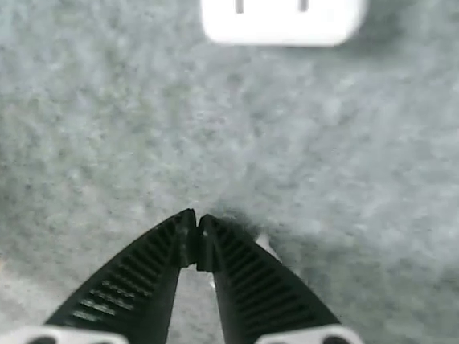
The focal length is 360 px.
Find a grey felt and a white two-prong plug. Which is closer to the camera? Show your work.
Grey felt: pixel (108, 119), depth ≈ 12.3 cm
White two-prong plug: pixel (306, 8), depth ≈ 6.4 cm
Comparison: 6.4 < 12.3
Closer: white two-prong plug
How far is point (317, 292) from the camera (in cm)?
12.2
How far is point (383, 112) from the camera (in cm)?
8.5
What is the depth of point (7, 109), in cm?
14.2
